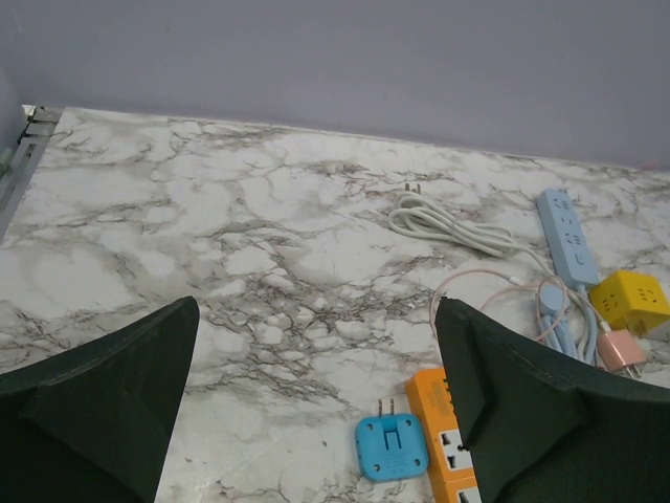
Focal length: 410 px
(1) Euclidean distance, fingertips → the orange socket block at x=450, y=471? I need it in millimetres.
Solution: About 301 millimetres
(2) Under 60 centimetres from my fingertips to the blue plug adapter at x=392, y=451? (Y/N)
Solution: Y
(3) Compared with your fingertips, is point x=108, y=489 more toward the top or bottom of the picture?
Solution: Bottom
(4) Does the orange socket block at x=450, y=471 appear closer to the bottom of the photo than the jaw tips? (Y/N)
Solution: Y
